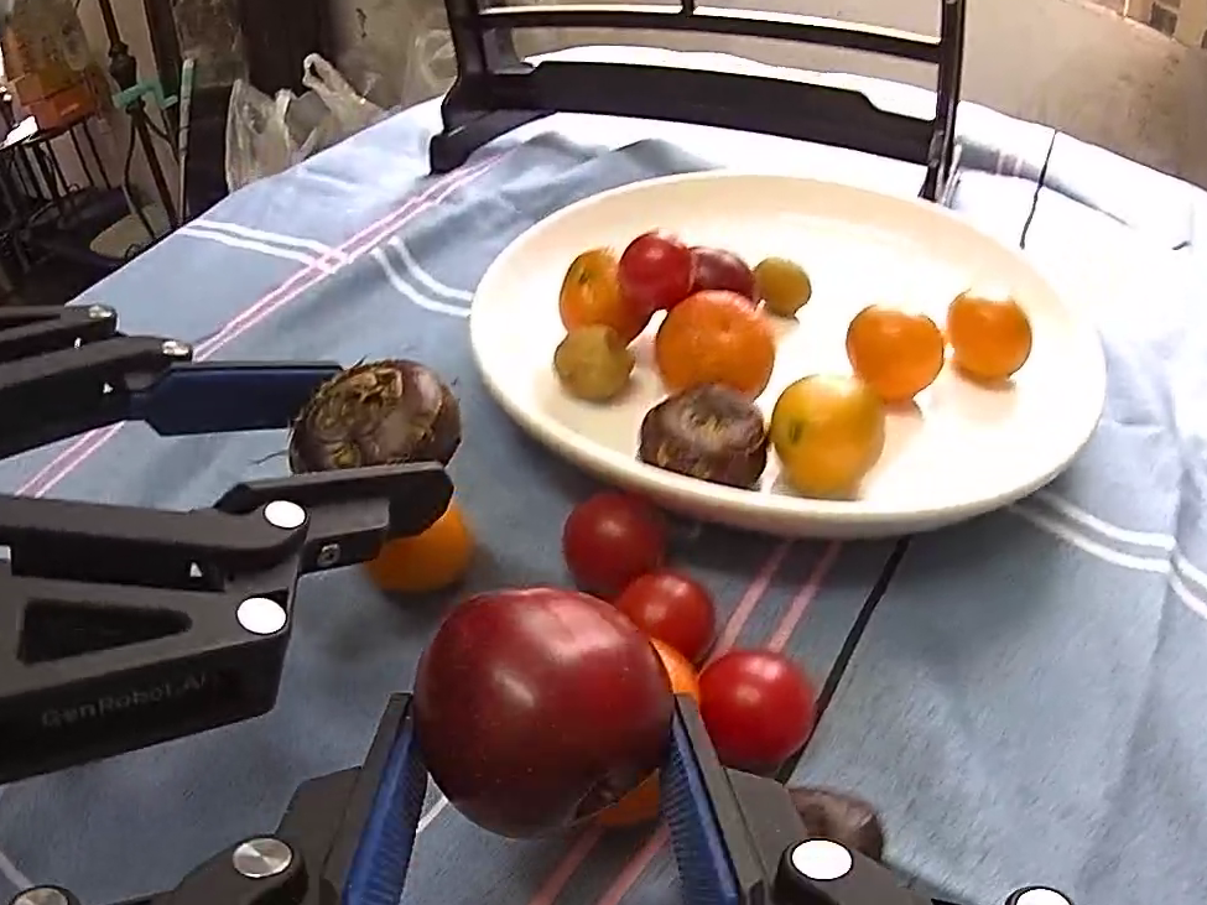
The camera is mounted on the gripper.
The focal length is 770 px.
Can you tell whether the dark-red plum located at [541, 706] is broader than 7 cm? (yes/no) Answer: no
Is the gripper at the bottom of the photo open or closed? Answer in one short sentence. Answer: It is closed around a dark red fruit.
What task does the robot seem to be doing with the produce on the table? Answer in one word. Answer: Sorting
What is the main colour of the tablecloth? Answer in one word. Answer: Blue
